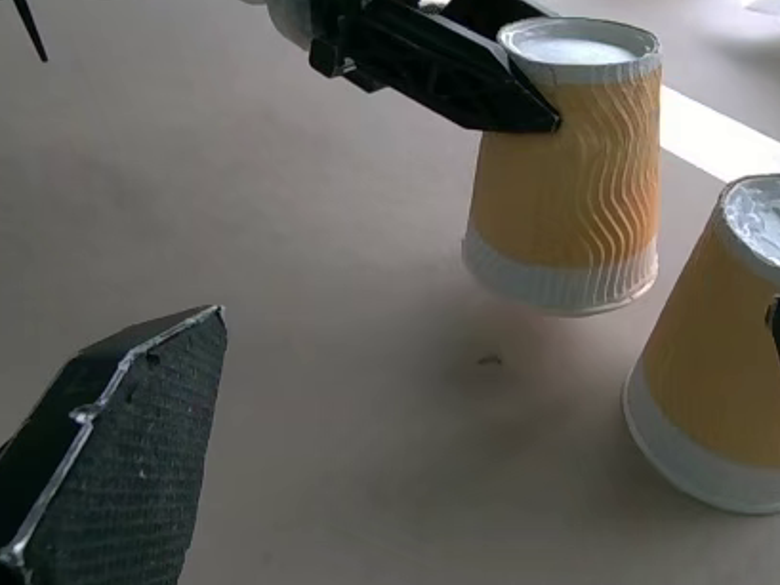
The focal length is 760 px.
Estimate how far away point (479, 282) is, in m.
0.27
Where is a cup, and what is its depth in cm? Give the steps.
Position in the image: (561, 225)
Endpoints: (550, 312), (600, 21)
Size in the image = √((600 - 550)² + (312 - 21)²) = 295 px
True size ≈ 10.0 cm
Distance from the camera = focal length · true size / size in the image = 760 · 10.0 / 295 = 25.8 cm
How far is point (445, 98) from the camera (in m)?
0.24
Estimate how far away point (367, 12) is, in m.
0.25
